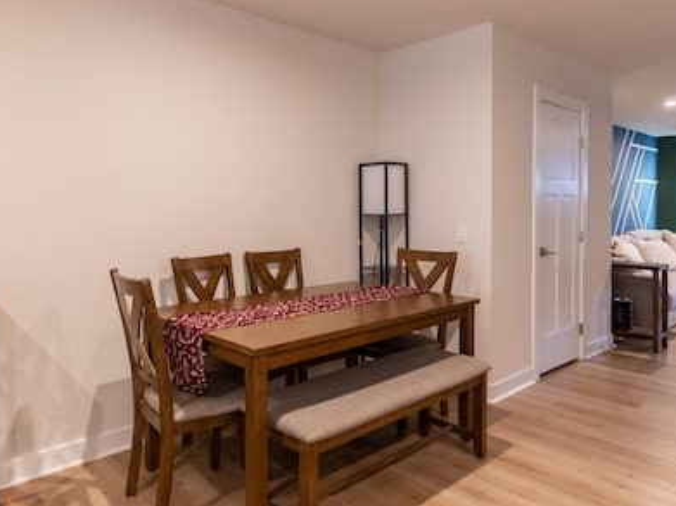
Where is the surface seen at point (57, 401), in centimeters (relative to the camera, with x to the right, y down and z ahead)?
(-135, 71, 254)

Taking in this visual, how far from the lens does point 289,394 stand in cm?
233

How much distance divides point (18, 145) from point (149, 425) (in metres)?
1.42

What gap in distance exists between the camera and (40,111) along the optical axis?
2.35 metres

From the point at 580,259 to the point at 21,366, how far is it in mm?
4134

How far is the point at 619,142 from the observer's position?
794 centimetres

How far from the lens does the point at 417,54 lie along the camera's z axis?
3.86 metres

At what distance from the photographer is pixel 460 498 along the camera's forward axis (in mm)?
2523

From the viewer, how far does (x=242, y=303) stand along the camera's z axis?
2.83m

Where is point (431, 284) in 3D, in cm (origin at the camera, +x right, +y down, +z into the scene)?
(57, 19, 346)

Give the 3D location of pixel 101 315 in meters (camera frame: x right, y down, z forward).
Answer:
(-1.20, 0.31, 2.65)

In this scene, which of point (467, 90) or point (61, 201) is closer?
point (61, 201)

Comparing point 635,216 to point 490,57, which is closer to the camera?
point 490,57

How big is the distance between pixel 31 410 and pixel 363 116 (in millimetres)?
2839

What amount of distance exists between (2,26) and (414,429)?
9.75 ft

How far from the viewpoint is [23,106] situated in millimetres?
2295

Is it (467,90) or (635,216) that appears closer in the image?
(467,90)

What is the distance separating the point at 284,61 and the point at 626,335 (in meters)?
3.95

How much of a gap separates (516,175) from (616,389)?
5.42ft

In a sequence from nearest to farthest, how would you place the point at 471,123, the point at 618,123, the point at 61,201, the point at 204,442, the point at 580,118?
the point at 61,201 < the point at 204,442 < the point at 471,123 < the point at 580,118 < the point at 618,123

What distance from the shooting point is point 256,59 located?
3231mm

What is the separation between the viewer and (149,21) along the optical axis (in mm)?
2698

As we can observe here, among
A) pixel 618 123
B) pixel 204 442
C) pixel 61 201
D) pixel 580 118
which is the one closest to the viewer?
pixel 61 201
